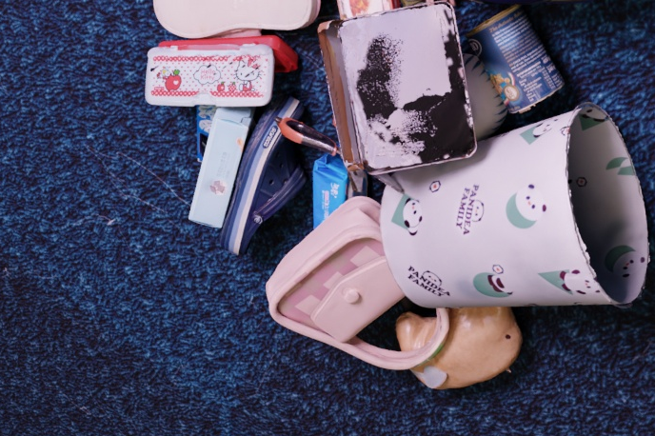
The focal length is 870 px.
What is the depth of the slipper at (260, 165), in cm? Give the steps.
Edges: (285, 97), (242, 251)
Actual size parallel to the image plane ≈ 22.4 cm
Apparent size = √((285 − 242)² + (251 − 97)²) = 160 px
Distance from the camera = focal length × actual size ÷ apparent size = 870 × 22.4 ÷ 160 = 121.8 cm
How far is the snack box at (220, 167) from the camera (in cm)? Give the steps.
Edges: (236, 107), (203, 225)
Actual size parallel to the image plane ≈ 17.0 cm
Apparent size = √((236 − 203)² + (225 − 107)²) = 123 px
Distance from the camera = focal length × actual size ÷ apparent size = 870 × 17.0 ÷ 123 = 120.2 cm
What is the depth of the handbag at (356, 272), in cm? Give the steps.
Edges: (310, 232), (425, 363)
Actual size parallel to the image plane ≈ 22.7 cm
Apparent size = √((425 − 310)² + (363 − 232)²) = 174 px
Distance from the camera = focal length × actual size ÷ apparent size = 870 × 22.7 ÷ 174 = 113.5 cm
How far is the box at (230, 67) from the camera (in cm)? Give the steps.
Edges: (146, 69), (296, 69)
Actual size parallel to the image plane ≈ 20.4 cm
Apparent size = 296 − 146 = 150 px
Distance from the camera = focal length × actual size ÷ apparent size = 870 × 20.4 ÷ 150 = 118.3 cm
